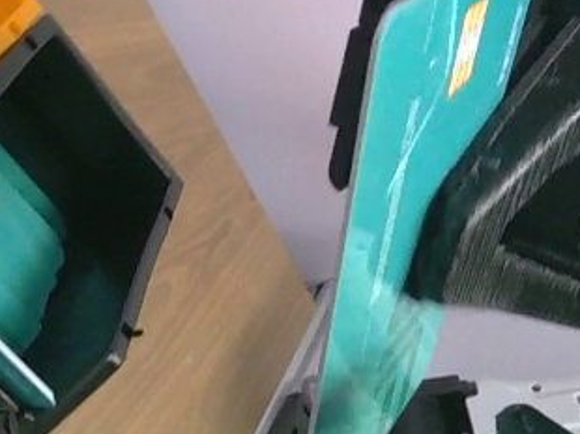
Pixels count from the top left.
Pixel (96, 245) — depth?
38.9 cm

How far away does pixel (111, 421) sit from the point where this was shot?
40.4 cm

Camera-wise, pixel (236, 159) or pixel (543, 204), which is closer?
pixel (543, 204)

Give the depth of pixel (223, 367) relative to the camera.
53.2 cm

the camera and pixel (547, 264) more than 7 cm apart?
yes

what is distance of pixel (189, 178) to the camera
60.7 cm

I'd like to know the distance between pixel (111, 421) and pixel (547, 264).
31.4 cm

